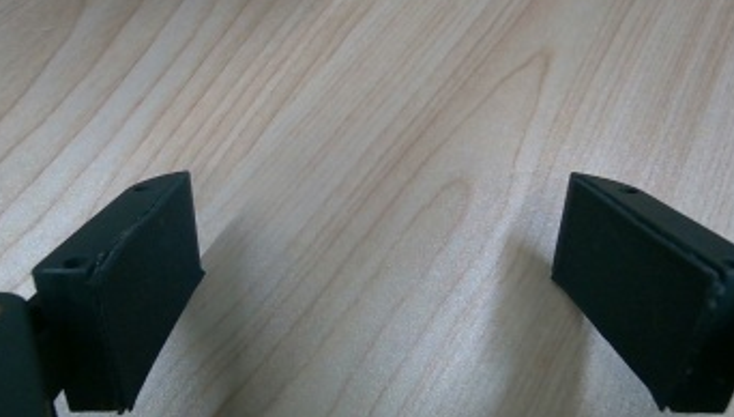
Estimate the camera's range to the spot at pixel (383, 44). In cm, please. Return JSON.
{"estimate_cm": 13.0}
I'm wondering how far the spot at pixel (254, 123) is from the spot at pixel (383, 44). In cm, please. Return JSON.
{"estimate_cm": 4.3}
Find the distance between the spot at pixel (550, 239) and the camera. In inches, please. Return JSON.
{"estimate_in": 4.3}
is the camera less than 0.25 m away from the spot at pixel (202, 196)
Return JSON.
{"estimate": true}
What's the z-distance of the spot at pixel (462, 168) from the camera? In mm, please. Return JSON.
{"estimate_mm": 115}
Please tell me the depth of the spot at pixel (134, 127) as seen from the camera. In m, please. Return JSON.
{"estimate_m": 0.115}
